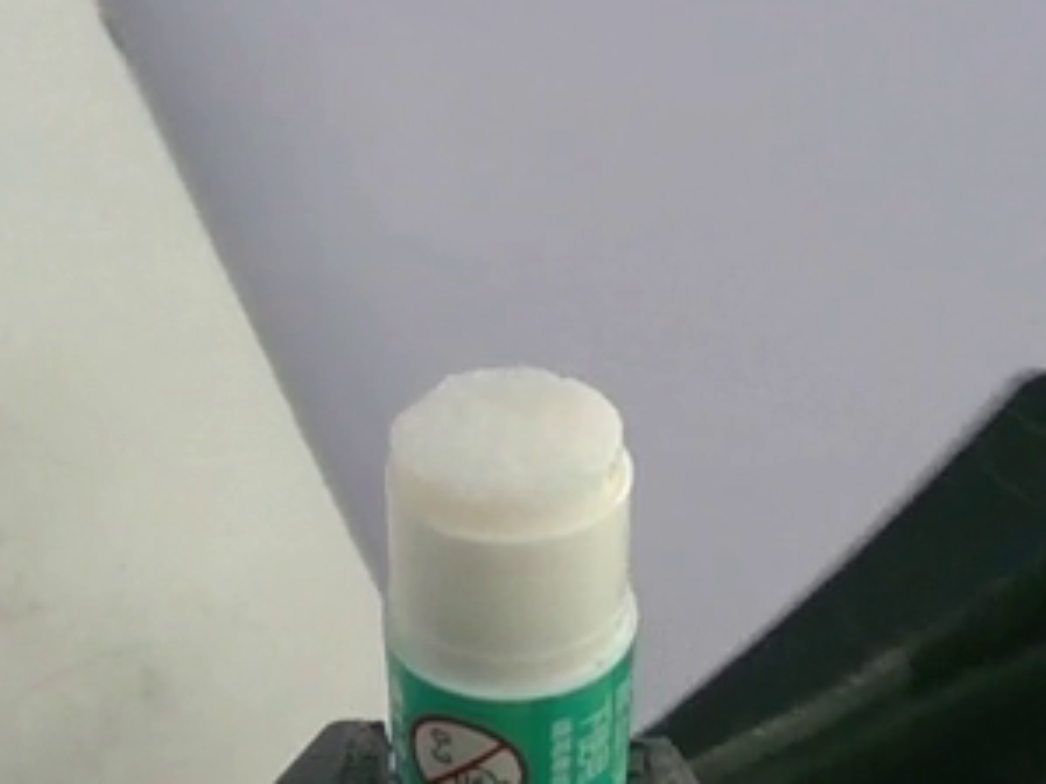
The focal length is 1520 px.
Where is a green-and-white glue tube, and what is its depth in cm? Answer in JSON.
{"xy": [505, 446], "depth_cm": 10.5}
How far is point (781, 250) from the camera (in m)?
0.688
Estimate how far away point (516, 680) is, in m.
0.110
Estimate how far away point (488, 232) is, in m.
0.722
